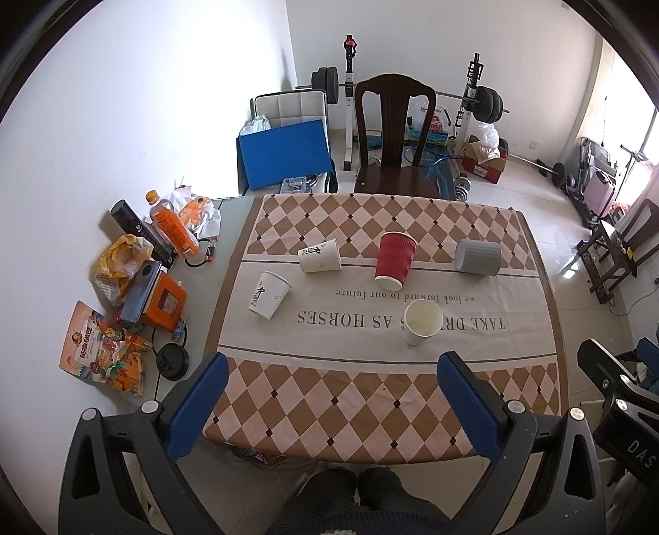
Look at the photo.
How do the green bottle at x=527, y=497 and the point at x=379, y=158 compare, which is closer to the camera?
not in the image
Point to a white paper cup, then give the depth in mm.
x=422, y=321, 445 millimeters
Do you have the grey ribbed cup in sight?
yep
